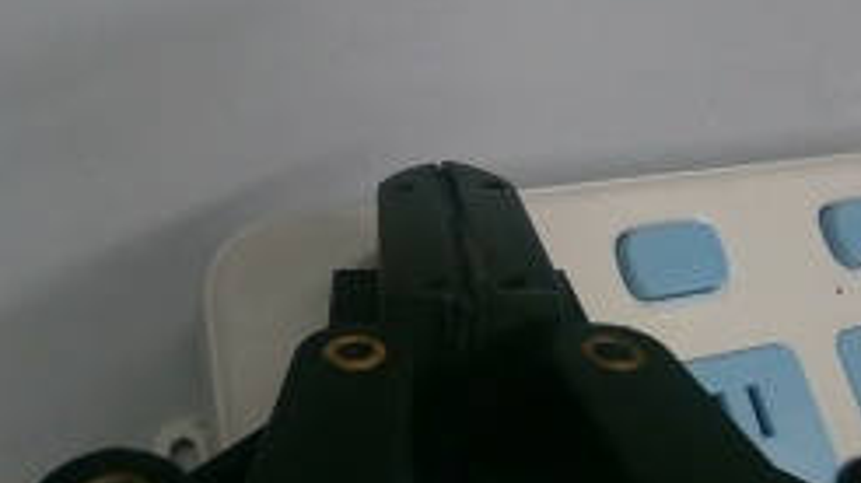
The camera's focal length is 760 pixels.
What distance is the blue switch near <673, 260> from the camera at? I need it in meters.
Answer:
0.12 meters
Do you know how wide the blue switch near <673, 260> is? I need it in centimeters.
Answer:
1 centimeter
